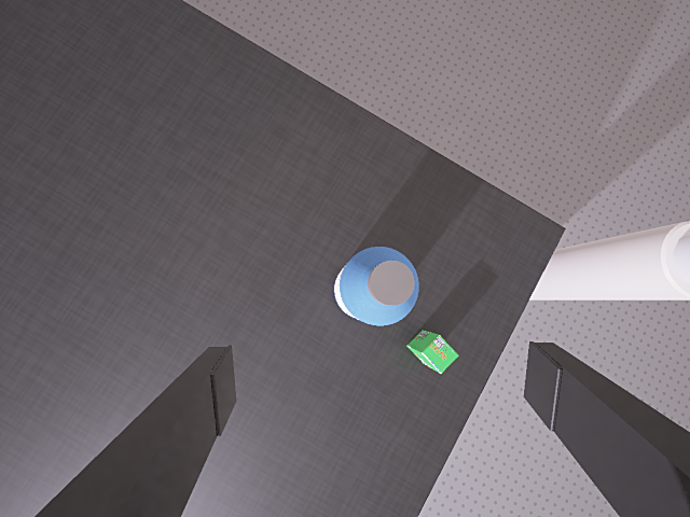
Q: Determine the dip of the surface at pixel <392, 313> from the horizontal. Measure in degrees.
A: 61
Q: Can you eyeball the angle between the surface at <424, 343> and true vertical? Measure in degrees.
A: 1
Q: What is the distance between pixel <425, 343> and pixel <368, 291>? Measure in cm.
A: 13
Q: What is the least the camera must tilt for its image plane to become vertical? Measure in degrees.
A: 83
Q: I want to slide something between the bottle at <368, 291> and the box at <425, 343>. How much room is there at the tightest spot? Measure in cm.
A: 4
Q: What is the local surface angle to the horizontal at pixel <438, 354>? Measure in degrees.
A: 0
